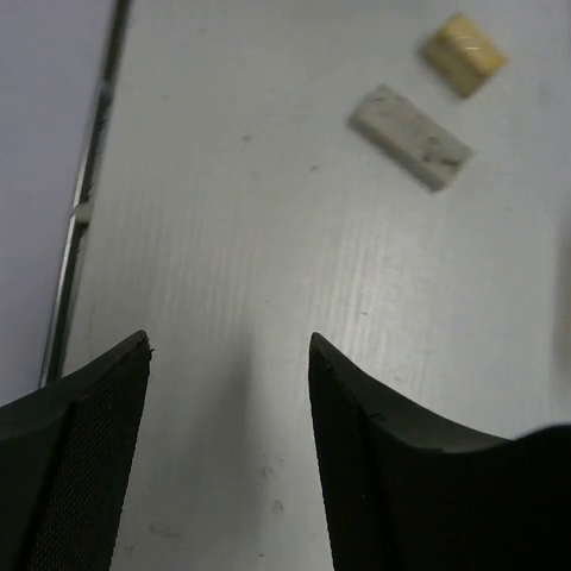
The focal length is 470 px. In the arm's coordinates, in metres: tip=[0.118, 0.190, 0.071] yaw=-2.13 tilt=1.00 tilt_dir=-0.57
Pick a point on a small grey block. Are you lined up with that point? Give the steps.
Small grey block: pixel (387, 119)
Going straight down, the gripper lands at: (229, 344)
Error right in the image ≈ 0.070 m
Error up in the image ≈ 0.103 m
Image right, in the arm's axes = (cos(yaw), sin(yaw)) = (cos(-2.13), sin(-2.13)) = (-0.531, -0.848)
Image up, in the arm's axes = (-sin(yaw), cos(yaw)) = (0.848, -0.531)
Move = error right · image right + error up · image up = 0.070 · (-0.531, -0.848) + 0.103 · (0.848, -0.531) = (0.050, -0.114) m
Target = tip + move = (0.118, 0.190) + (0.050, -0.114) = (0.168, 0.076) m
Distance to move = √(0.050² + (-0.114)²) = 0.124 m
Lined up (within 0.02 m)? 0.124 ≥ 0.02, so no
